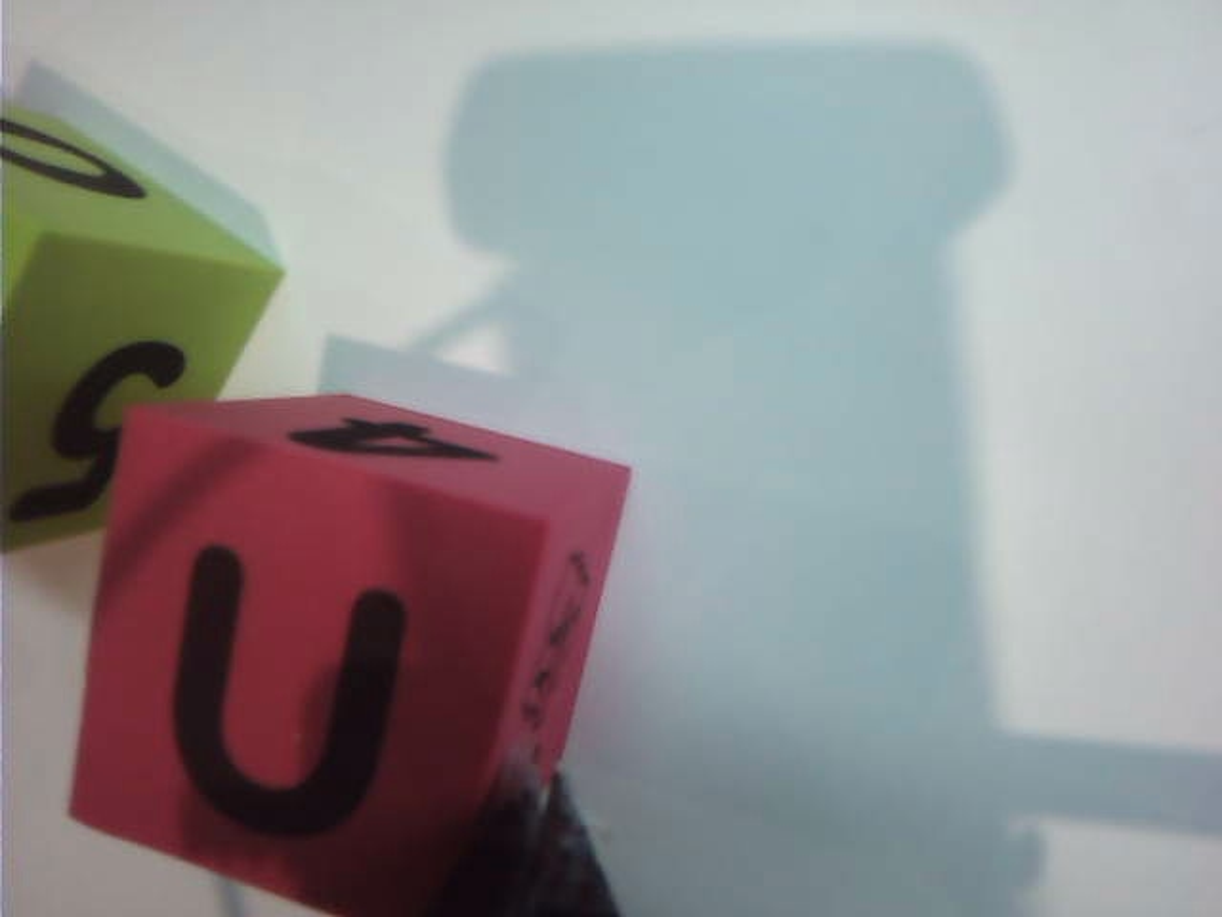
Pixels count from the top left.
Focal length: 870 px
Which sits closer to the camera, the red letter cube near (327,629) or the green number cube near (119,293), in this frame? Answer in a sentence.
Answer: Weighing the red letter cube near (327,629) against the green number cube near (119,293) for camera distance, the nearer is the red letter cube.
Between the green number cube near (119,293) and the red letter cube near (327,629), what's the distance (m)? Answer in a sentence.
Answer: The 3D distance between the green number cube near (119,293) and the red letter cube near (327,629) comes to 0.057 metres.
